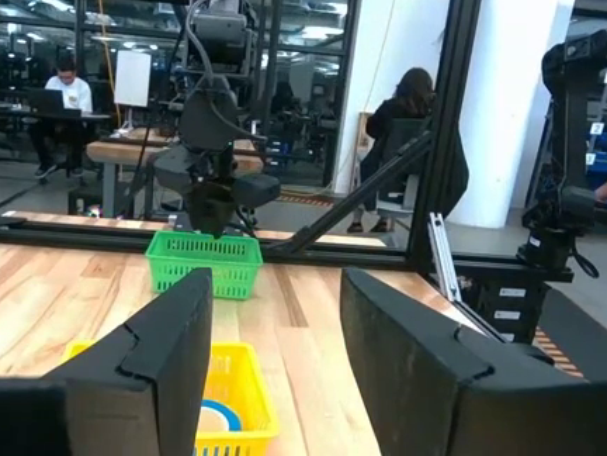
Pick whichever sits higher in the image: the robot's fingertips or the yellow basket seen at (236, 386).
In the image, the robot's fingertips appear higher than the yellow basket seen at (236, 386).

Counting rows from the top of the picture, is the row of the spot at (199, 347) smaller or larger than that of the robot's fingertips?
The row number is larger for the spot at (199, 347).

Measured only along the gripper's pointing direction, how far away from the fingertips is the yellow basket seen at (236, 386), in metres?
0.215 m along the approach axis.

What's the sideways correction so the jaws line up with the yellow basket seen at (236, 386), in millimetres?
My estimate is 12 mm to the left.

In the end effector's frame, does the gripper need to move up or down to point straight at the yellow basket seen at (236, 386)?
The gripper should go down.

